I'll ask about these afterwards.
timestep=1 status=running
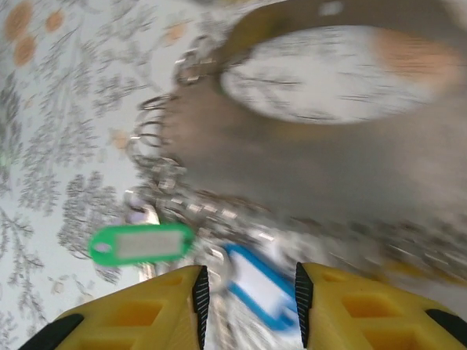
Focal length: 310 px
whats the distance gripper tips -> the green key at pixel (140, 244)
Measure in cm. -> 7.2 cm
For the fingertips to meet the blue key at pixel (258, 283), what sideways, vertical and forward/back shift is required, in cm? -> 0.4 cm to the right; 3.9 cm down; 3.4 cm forward
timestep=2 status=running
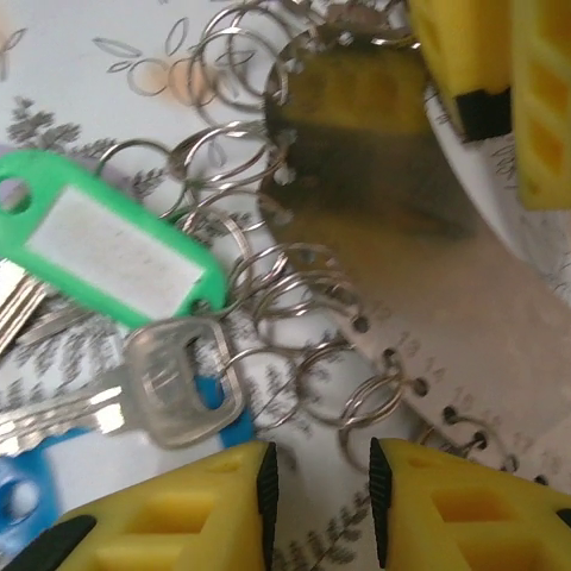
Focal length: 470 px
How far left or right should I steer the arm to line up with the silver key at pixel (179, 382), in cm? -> 3.0 cm to the left
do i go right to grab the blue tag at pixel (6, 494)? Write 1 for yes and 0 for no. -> 0
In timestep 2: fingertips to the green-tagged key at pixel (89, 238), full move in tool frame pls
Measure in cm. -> 4.5 cm to the left; 4.2 cm up; 1.5 cm forward
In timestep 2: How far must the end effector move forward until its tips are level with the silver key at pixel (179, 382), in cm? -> 0.9 cm
